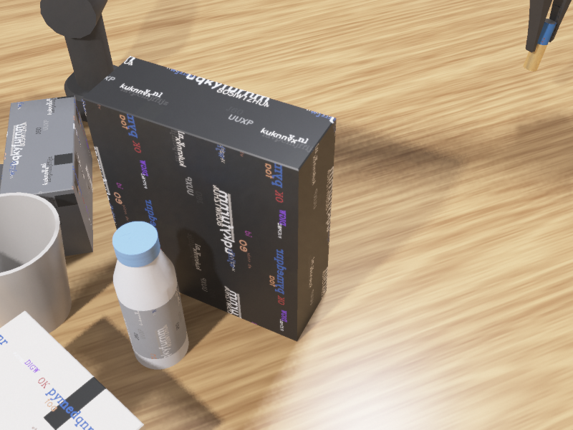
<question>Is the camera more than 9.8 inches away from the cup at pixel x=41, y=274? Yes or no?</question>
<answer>yes</answer>
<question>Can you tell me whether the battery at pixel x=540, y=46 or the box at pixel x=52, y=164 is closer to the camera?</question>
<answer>the box</answer>
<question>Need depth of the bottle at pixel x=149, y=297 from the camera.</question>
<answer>18.8 inches</answer>
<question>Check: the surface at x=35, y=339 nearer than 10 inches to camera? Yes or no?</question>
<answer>no</answer>
